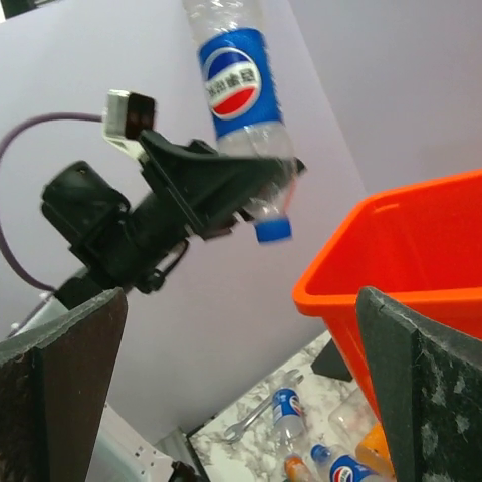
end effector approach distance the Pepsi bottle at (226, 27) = 24 cm.
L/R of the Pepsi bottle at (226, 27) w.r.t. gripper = Left.
